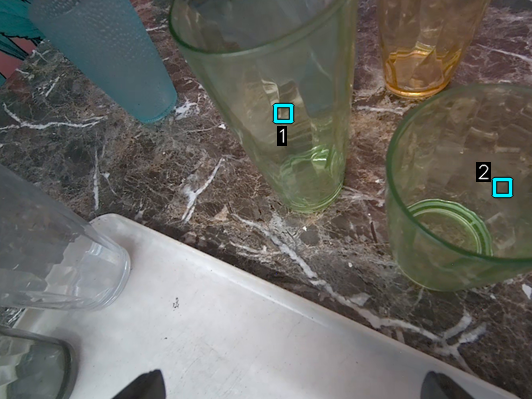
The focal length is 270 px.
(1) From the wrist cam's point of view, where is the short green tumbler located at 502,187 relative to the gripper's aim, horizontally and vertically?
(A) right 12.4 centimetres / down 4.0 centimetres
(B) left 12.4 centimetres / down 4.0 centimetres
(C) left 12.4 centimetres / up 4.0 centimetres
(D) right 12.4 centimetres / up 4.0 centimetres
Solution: D
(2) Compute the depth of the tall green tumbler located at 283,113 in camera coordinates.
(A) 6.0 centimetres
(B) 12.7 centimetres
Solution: B
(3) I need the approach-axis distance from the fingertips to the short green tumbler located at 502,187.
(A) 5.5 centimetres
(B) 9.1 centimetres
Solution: B
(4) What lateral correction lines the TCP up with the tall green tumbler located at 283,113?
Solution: Left 0.4 centimetres
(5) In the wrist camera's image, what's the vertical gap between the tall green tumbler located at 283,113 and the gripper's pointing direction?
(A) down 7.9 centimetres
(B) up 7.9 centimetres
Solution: B
